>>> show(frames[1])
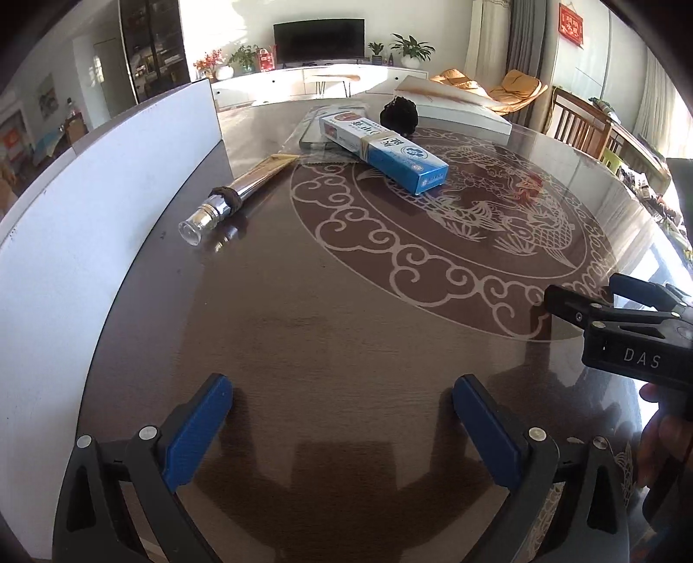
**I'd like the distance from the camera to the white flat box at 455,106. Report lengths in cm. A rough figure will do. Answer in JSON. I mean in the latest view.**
{"estimate_cm": 34}

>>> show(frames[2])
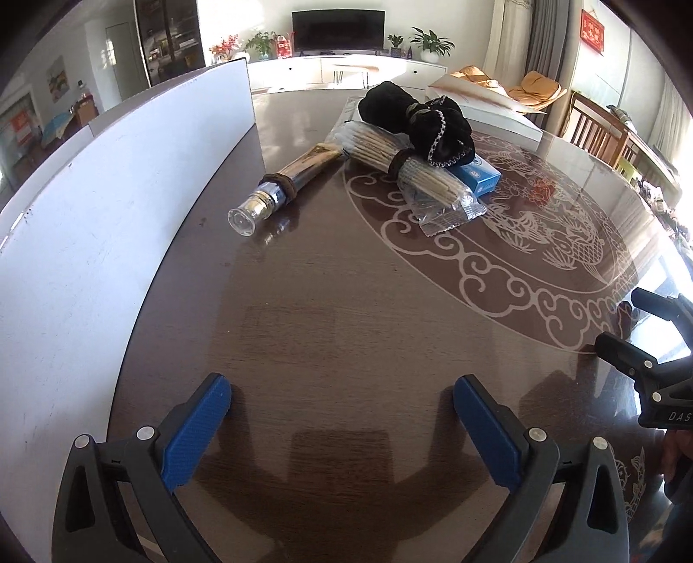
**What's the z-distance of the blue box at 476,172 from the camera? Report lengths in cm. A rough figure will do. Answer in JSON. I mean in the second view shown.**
{"estimate_cm": 18}

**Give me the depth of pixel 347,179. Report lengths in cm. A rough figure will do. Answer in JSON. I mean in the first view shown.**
{"estimate_cm": 22}

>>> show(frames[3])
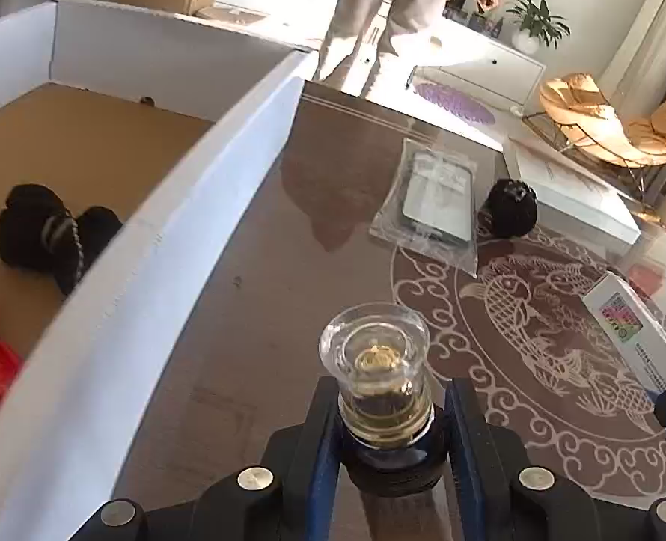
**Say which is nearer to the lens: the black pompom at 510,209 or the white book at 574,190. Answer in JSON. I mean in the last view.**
{"estimate": "black pompom"}

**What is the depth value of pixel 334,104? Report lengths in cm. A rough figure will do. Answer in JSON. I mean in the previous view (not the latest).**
{"estimate_cm": 33}

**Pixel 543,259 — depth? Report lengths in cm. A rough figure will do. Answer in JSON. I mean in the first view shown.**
{"estimate_cm": 16}

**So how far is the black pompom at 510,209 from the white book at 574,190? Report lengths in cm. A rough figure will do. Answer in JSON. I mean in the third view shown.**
{"estimate_cm": 21}

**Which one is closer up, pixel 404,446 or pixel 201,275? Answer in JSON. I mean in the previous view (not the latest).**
{"estimate": "pixel 404,446"}

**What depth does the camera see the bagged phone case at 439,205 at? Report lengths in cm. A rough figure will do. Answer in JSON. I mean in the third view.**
{"estimate_cm": 43}

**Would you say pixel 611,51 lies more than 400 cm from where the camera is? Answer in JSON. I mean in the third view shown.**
{"estimate": false}

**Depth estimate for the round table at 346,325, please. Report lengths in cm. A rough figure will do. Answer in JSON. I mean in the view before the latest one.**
{"estimate_cm": 13}

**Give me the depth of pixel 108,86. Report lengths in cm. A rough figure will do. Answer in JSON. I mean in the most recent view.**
{"estimate_cm": 44}

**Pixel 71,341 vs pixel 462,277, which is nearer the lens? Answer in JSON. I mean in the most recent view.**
{"estimate": "pixel 71,341"}

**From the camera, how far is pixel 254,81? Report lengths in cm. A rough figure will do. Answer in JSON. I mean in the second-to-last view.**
{"estimate_cm": 194}

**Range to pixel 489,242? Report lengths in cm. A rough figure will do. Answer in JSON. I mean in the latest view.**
{"estimate_cm": 43}

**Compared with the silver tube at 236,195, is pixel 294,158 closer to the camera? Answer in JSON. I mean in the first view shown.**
{"estimate": false}

